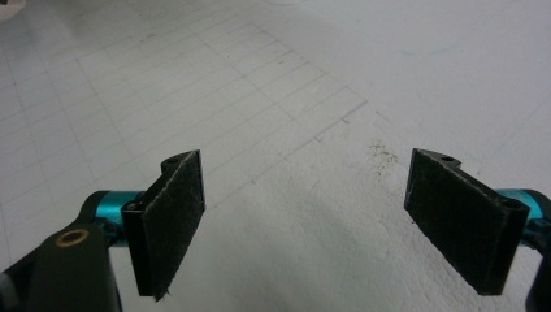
### How far is the surface at (x=78, y=31) from me, looking through this camera? A rough figure will do.
approximately 0.27 m

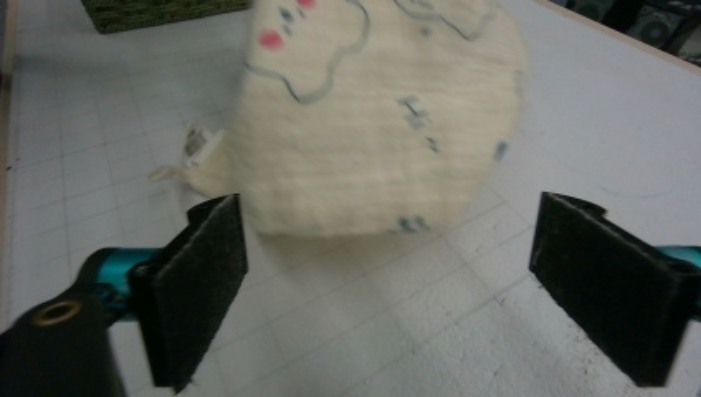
### How far is the surface at (x=349, y=229) from me, looking through this camera? A rough figure will do.
approximately 0.15 m

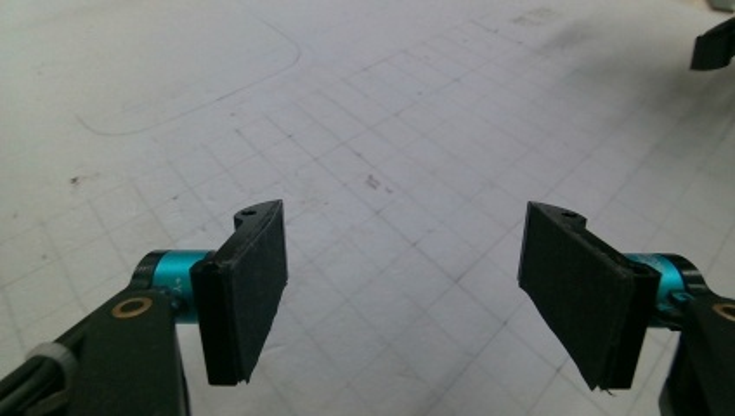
### How far is the surface at (x=390, y=160) from me, looking through this camera? A rough figure will do.
approximately 0.20 m

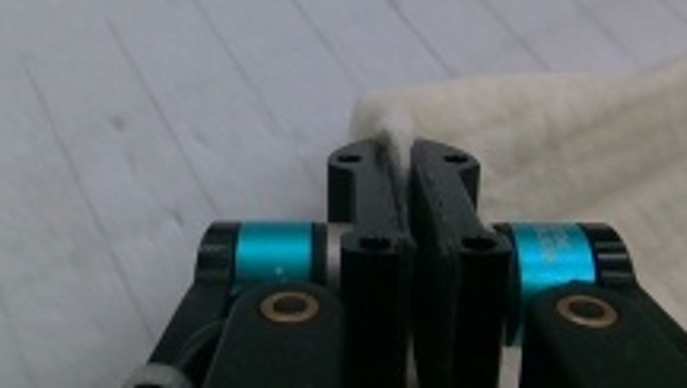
### How far is the surface at (x=599, y=332) from me, looking through this camera? A rough figure will do.
approximately 0.07 m

